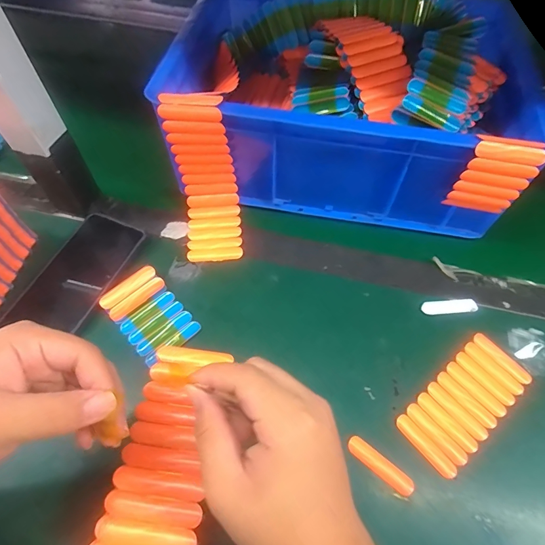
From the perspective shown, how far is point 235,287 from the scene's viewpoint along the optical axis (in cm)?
42.3

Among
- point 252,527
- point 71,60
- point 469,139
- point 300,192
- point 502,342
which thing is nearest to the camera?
point 252,527

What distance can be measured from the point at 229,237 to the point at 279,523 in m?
0.319

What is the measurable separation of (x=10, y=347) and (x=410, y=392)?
0.326m

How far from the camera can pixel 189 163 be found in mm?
431

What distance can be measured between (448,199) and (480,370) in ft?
0.588

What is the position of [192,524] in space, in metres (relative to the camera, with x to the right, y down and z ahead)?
(-0.055, 0.175, 0.268)

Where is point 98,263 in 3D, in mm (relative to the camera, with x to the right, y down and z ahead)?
(-223, -12, 491)

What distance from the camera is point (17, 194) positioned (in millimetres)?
496

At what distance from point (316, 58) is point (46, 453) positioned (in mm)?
515

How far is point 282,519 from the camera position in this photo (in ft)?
0.622

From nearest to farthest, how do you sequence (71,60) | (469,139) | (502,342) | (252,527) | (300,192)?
(252,527) < (469,139) < (502,342) < (300,192) < (71,60)

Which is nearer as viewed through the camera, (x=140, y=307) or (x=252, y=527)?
(x=252, y=527)

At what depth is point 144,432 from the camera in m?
0.302

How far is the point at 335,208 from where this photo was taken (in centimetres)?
47.2

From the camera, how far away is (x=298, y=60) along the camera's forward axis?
0.490 metres

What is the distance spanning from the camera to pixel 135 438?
11.83 inches

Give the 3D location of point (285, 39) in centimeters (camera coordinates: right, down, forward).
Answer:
(1.8, -31.6, 50.8)

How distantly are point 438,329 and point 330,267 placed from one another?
5.20 inches

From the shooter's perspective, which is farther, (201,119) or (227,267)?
(227,267)

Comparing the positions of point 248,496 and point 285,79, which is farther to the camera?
point 285,79

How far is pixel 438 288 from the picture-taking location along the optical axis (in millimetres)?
422

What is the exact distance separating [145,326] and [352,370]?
217 mm
